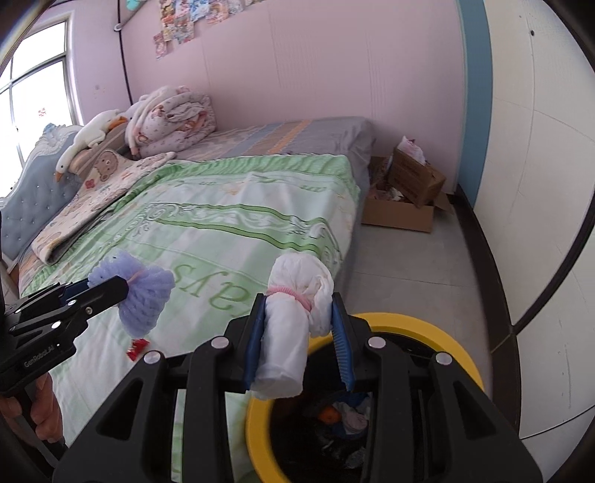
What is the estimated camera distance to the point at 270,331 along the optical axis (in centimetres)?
9.4

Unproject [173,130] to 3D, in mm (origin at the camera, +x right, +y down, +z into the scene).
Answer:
(-840, -738, 1226)

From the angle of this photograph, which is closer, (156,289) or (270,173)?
(156,289)

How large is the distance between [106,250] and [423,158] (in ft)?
4.647

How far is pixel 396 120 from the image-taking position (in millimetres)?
1194

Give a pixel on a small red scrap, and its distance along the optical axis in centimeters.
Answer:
(136, 349), 22.3 centimeters

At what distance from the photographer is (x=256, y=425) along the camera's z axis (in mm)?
178

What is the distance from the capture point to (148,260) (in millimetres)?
403

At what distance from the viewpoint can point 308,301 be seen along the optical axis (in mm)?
110

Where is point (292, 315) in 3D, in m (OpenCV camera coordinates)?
(-0.003, 0.034, 0.100)

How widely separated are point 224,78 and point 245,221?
153.8 cm

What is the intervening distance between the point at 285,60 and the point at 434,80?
95.2cm

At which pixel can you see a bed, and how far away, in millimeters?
(231, 223), 462 millimeters

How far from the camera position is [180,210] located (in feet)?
1.859

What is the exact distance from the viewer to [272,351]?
3.39 inches

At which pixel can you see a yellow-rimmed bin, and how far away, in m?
(416,321), 0.252 m

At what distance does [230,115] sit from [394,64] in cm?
124.8

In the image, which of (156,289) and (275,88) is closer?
(156,289)

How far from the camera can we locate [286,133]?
1.130 metres

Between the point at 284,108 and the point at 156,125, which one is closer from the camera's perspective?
the point at 156,125

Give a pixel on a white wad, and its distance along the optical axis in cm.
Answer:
[298,315], 10.0 cm
